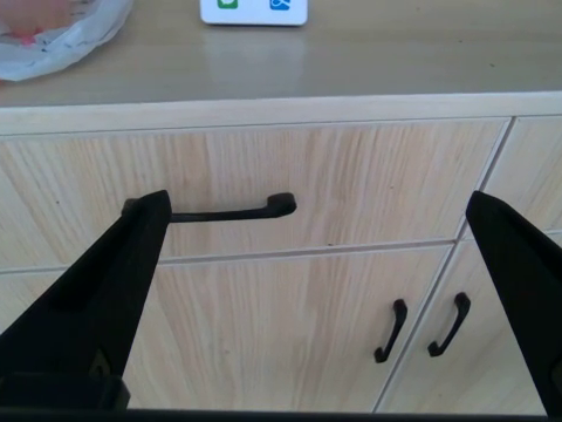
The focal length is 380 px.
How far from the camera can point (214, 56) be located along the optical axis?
269mm

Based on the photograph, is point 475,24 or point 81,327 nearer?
point 81,327

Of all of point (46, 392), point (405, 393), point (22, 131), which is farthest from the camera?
point (405, 393)

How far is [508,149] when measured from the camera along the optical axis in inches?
10.82

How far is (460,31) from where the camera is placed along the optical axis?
31.4cm

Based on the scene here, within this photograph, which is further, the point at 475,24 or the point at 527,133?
the point at 475,24

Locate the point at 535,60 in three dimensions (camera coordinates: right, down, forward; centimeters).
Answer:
(19.6, -11.6, 28.6)

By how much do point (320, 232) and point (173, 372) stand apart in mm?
268

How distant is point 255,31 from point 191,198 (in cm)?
14.4

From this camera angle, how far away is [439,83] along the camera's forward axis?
0.256 metres

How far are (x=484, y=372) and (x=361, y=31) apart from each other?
54.0cm

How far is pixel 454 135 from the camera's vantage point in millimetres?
258

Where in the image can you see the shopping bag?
(25, 42)

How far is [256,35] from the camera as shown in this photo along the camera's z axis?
298mm

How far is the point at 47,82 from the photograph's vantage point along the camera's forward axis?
0.235 meters

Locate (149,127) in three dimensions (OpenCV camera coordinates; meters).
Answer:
(-0.080, -0.051, 0.235)

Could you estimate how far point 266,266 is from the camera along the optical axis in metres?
0.331

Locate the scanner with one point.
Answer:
(253, 9)

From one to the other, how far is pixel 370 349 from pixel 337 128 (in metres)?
0.325
